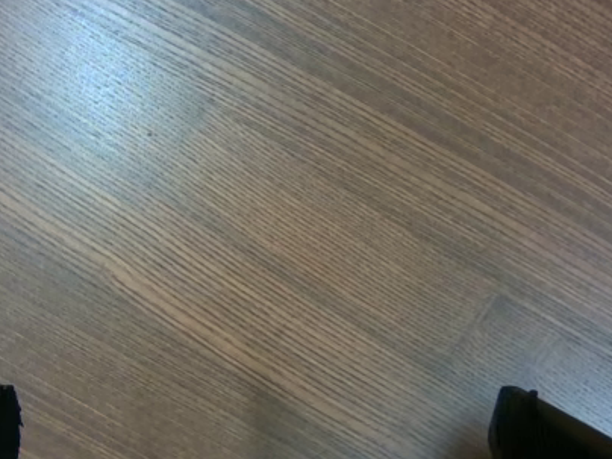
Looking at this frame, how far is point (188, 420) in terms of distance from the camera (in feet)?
0.77

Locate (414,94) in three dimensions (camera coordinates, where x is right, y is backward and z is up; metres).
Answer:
(0.051, -0.241, 0.064)

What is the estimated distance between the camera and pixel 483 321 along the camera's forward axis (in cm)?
24.7

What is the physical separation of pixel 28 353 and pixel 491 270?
23.0cm

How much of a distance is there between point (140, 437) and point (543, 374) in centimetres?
20.0

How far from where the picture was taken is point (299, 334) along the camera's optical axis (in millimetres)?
239

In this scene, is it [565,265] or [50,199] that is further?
[565,265]

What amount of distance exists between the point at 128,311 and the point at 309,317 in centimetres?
8.8

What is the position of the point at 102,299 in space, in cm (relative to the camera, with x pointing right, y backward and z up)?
(-9.9, -23.0, -3.4)

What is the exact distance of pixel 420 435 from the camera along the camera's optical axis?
0.25 meters

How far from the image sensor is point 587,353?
0.826ft

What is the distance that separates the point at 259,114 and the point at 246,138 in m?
0.01

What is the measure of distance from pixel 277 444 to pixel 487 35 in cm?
22.2

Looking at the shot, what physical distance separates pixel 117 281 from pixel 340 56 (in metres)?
0.15

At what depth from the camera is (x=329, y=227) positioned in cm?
23.9

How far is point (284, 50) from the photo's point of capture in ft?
0.77

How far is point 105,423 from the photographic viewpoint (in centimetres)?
23.2

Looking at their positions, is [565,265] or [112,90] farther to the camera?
[565,265]

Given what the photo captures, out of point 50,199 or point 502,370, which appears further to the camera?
point 502,370

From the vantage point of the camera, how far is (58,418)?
0.753ft

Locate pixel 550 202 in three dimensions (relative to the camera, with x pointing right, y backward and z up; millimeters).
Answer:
(117, -248, 13)
